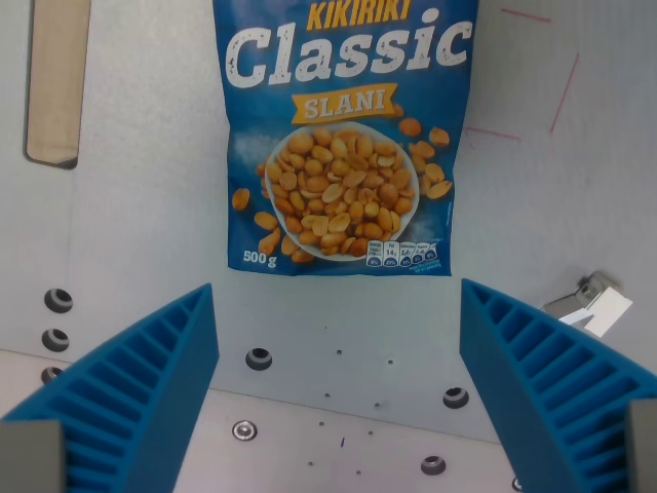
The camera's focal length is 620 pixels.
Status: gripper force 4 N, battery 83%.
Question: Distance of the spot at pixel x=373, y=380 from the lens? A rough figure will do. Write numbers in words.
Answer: Forty-three centimetres.

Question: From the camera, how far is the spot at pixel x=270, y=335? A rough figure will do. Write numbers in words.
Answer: Forty-two centimetres.

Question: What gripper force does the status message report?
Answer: 4 N.

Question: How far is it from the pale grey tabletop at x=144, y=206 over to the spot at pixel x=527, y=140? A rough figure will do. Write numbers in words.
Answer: Twenty-three centimetres.

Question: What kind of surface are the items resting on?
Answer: They are resting on a smooth, pale grey surface that has several round holes in it.

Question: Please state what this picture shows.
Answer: The picture shows a blue bag of peanuts lying on a pale grey surface, with the blue jaws of a gripper on either side of the view.

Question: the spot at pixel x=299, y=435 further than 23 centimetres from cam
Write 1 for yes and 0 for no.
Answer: 1

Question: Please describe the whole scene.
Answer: A pale, hole-studded surface is viewed from above, with a blue snack packet at the top centre and a flat, light brown piece at the upper left. Faint red marks appear at the upper right, and a small metallic object with a white piece lies on the right. Two ribbed blue gripper fingers extend into the view from the lower left and lower right.

